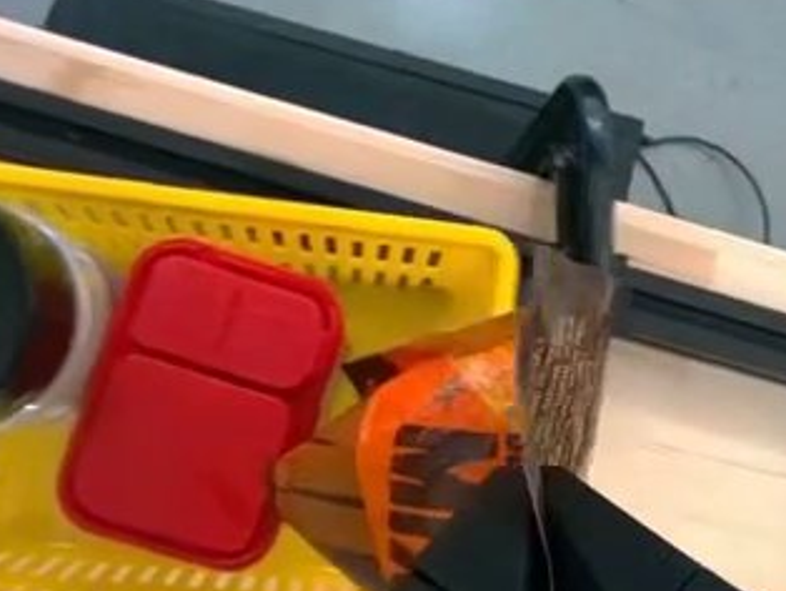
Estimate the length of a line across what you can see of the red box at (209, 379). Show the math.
True span ≈ 6.3 cm
Edges: (153, 549), (249, 262)
Span in the image = √((249 − 153)² + (549 − 262)²) = 303 px
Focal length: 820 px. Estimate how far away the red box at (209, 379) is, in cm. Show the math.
Distance from the camera = focal length × true span ÷ span in the image = 820 × 6.3 ÷ 303 = 17.0 cm
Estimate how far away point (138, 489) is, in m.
0.17
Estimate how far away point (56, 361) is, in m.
0.15
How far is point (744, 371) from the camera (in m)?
0.27
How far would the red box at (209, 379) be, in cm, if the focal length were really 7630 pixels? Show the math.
Distance from the camera = focal length × true span ÷ span in the image = 7630 × 6.3 ÷ 303 = 158.6 cm
